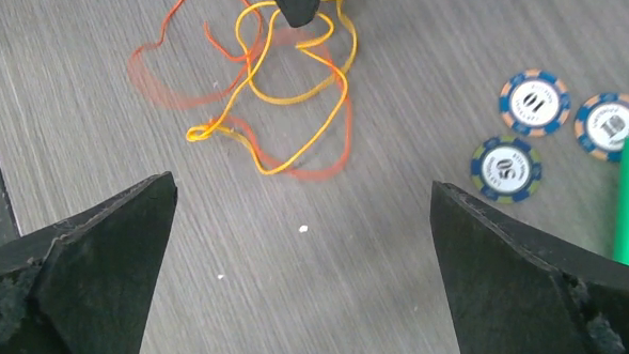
I'd like the distance from the camera to the poker chip @ (505, 163). A rough figure will do.
Answer:
0.28 m
Edge to edge, how wide is the poker chip @ (505, 163)? A rough figure will do.
Answer:
0.04 m
